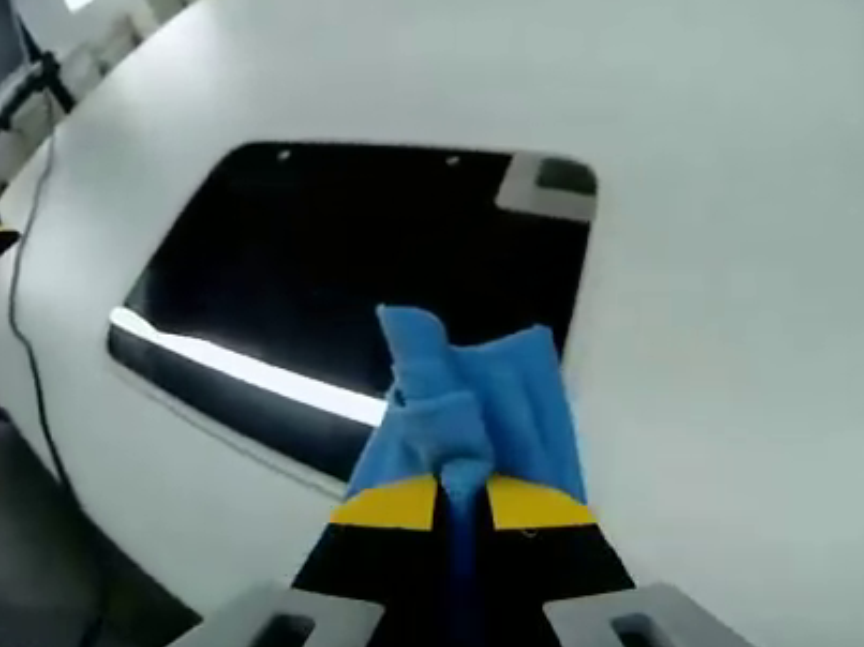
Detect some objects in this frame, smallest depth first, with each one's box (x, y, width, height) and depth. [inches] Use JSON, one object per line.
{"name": "black glass panel", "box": [109, 144, 481, 336], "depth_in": 8.0}
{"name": "white office chair", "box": [60, 45, 45, 56], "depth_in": 120.2}
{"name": "white office chair", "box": [88, 15, 56, 58], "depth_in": 129.0}

